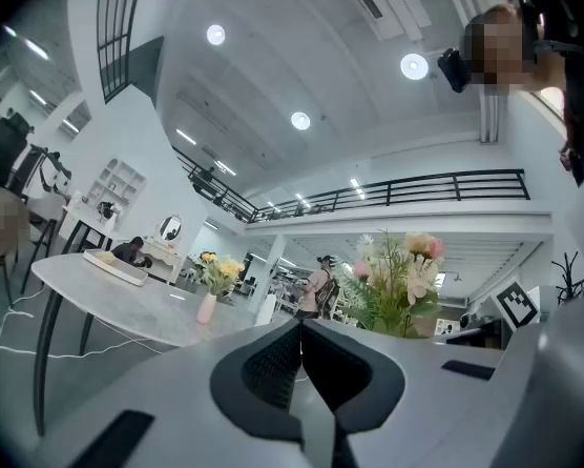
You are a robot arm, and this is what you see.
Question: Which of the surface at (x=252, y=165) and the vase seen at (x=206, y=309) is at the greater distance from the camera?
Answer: The surface at (x=252, y=165)

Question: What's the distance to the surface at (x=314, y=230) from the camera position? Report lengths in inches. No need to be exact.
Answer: Roughly 128in

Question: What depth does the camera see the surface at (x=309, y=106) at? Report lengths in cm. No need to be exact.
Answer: Roughly 376cm

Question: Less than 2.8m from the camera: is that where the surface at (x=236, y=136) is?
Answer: Nope

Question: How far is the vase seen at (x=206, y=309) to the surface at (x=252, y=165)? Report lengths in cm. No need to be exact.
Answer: Roughly 691cm

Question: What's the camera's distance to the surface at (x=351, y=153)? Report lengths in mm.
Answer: Roughly 4036mm

